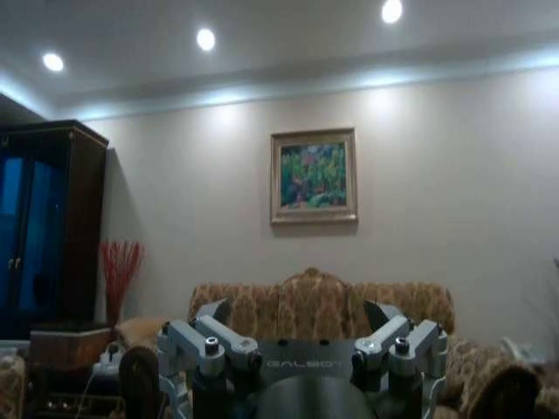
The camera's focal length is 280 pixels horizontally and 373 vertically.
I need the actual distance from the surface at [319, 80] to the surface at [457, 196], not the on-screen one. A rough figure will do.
~5 ft
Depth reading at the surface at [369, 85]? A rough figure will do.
~9 ft
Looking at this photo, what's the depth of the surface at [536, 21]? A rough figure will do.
~8 ft
